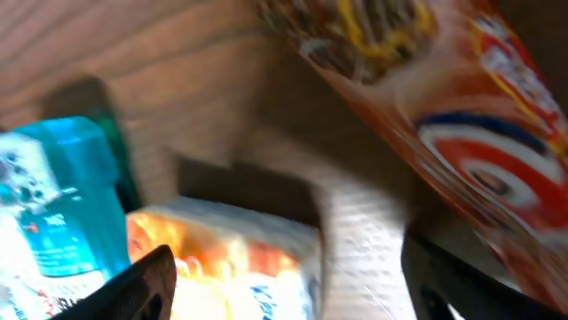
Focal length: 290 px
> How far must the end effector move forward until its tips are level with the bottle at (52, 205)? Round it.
3 cm
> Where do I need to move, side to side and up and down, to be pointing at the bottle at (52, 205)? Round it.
left 10 cm, up 0 cm
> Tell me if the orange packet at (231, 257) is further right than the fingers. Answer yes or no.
no
